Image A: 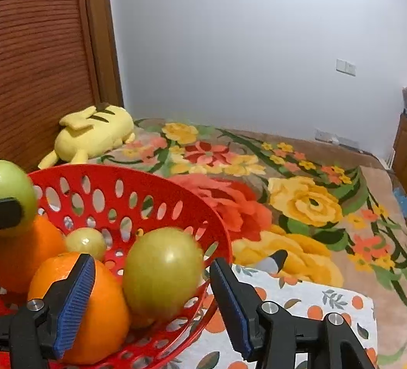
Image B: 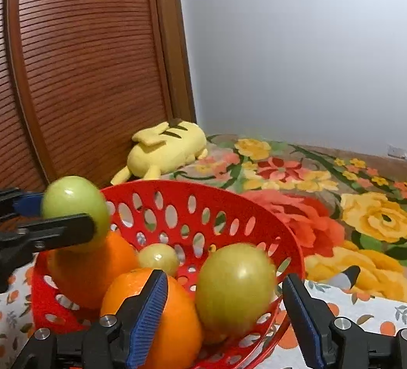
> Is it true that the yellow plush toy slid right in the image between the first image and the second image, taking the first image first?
Yes
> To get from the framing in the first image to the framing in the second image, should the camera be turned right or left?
Left
